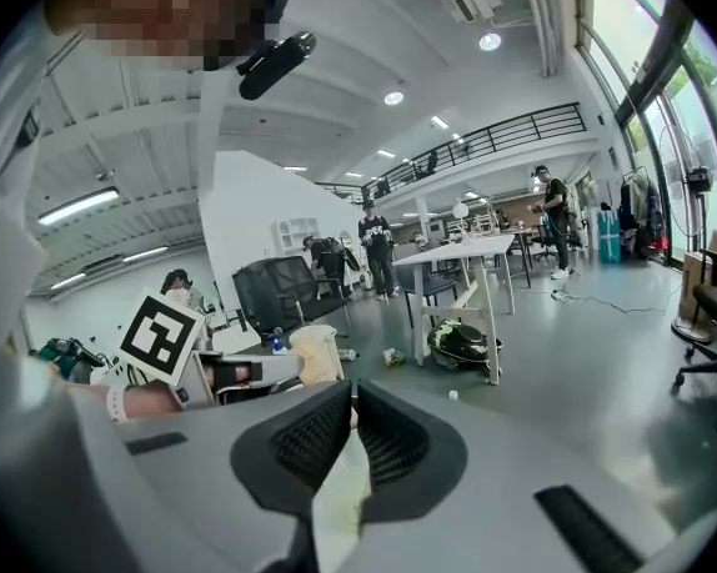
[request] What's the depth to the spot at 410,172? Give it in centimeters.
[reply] 552.8 cm.
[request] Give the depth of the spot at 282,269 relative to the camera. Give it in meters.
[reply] 1.895 m.
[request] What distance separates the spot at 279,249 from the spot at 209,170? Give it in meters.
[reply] 1.836 m.
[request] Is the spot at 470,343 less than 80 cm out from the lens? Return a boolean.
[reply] False
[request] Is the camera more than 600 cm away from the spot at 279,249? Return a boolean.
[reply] False
